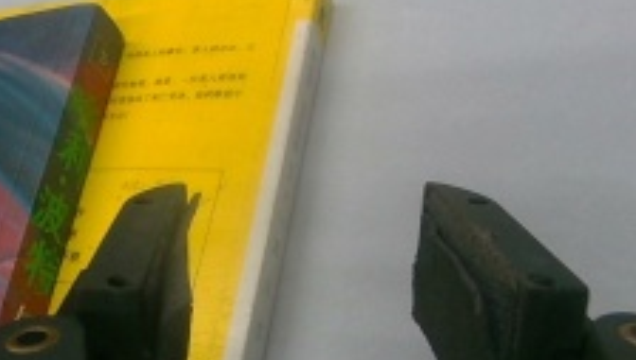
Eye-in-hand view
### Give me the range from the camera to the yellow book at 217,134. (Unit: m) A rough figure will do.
The yellow book at 217,134 sits about 0.16 meters away.

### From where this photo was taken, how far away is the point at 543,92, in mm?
About 161 millimeters from the camera.

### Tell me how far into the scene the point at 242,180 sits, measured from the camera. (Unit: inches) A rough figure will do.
It's about 6 inches away.

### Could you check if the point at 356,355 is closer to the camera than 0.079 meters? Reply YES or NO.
NO

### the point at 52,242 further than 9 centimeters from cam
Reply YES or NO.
YES

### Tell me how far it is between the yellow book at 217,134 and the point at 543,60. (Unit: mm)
Close to 86 millimeters.

